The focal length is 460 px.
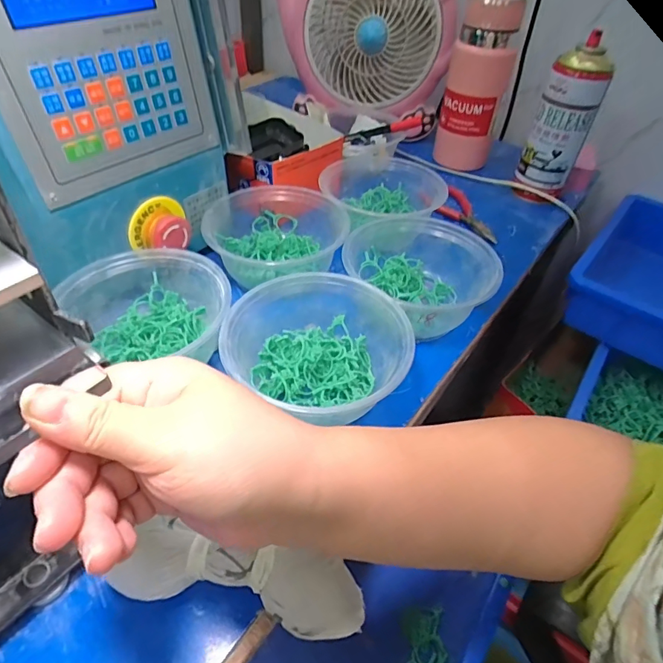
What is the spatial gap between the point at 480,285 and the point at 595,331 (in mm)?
267

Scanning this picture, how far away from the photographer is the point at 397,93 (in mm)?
670

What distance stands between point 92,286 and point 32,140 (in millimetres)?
113

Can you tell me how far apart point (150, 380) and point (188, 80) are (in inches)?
11.99

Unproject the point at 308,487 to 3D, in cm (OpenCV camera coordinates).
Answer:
(-0.9, 6.0, 17.8)

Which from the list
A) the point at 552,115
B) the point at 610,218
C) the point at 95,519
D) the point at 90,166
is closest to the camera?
the point at 95,519

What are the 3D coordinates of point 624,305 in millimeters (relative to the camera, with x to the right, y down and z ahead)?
(333, -30, 525)

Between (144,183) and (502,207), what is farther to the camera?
(502,207)

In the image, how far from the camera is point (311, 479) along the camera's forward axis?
180 mm

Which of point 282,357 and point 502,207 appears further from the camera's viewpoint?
point 502,207

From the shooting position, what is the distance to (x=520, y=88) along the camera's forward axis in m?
0.702

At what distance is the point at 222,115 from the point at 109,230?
0.519 ft

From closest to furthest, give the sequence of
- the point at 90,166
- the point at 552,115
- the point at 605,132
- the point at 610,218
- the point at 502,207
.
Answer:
the point at 90,166 < the point at 552,115 < the point at 502,207 < the point at 610,218 < the point at 605,132

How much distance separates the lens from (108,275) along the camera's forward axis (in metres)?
0.379

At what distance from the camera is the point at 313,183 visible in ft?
1.615

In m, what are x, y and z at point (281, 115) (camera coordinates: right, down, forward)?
(-0.065, -0.280, 0.596)

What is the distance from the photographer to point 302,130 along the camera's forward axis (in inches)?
23.60

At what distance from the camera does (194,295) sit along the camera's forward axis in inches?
15.76

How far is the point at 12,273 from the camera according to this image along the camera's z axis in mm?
167

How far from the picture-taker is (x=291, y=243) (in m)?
0.466

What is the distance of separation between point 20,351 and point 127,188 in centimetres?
22.5

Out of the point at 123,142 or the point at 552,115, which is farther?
the point at 552,115

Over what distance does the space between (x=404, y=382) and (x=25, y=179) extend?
0.314 metres
